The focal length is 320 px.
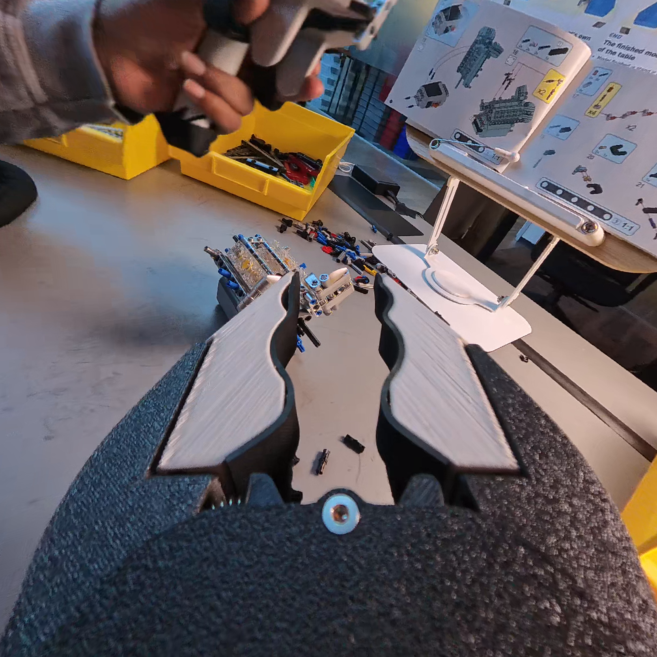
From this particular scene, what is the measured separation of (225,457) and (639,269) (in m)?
0.38

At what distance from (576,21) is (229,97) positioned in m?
0.36

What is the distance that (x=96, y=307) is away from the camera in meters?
0.25

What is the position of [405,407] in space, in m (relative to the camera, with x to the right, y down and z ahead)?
(0.018, 0.018, 0.075)

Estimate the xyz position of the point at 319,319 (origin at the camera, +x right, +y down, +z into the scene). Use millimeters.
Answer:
(-9, -10, 326)

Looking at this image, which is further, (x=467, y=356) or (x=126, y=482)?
(x=467, y=356)

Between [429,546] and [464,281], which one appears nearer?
[429,546]

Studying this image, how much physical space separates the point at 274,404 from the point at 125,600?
0.04m

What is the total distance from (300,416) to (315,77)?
0.25m

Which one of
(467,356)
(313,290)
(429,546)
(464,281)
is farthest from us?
(464,281)

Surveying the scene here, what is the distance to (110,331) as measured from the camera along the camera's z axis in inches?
9.49

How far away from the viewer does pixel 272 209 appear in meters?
0.46

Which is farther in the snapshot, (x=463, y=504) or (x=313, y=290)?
(x=313, y=290)

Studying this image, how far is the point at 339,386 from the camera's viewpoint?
27.0cm

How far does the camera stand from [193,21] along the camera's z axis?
0.20 meters

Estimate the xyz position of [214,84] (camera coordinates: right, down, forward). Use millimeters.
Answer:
(-81, -175, 222)

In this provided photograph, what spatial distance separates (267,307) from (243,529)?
7.1cm

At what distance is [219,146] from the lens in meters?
0.54

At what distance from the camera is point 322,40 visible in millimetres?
217

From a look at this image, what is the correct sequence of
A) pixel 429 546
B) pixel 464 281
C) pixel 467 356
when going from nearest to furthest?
1. pixel 429 546
2. pixel 467 356
3. pixel 464 281

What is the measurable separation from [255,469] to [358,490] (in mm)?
167

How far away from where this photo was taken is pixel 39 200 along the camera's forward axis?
0.32 metres

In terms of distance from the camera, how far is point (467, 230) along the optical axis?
8.591ft
